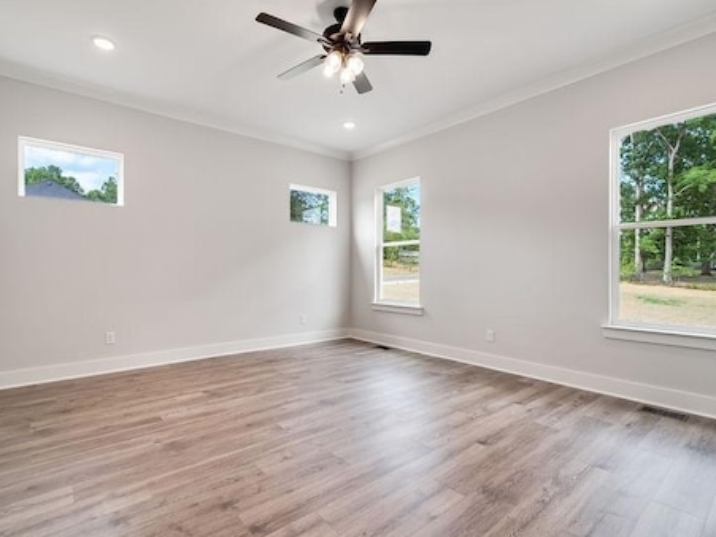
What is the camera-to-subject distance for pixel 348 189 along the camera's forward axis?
19.8ft

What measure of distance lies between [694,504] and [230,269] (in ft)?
14.6

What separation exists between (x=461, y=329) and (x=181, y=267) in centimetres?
341

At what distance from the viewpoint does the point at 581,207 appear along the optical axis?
3635mm

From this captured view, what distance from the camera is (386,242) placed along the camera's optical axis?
5.67 meters

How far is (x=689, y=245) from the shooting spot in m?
3.17

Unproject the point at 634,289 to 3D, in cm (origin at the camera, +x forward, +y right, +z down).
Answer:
(342, 238, 19)

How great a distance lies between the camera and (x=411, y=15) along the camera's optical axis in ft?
9.10

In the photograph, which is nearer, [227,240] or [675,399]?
[675,399]

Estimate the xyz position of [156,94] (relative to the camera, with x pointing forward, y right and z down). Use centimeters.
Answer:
(384, -217, -186)

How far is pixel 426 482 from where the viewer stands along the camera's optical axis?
197cm

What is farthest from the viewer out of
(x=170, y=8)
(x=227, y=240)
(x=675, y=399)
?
(x=227, y=240)

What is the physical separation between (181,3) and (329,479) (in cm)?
321

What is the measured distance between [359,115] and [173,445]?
12.8ft

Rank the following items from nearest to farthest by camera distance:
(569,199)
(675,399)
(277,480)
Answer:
(277,480)
(675,399)
(569,199)

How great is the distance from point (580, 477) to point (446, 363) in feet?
7.84

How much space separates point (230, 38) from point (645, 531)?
12.9 feet

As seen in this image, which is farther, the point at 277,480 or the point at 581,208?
the point at 581,208

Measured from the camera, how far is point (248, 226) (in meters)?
4.86

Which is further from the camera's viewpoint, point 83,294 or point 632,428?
point 83,294

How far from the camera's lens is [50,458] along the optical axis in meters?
2.04

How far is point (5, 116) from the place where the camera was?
320 centimetres

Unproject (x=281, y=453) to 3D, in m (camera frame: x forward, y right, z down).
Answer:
(2.20, -0.47, 1.11)
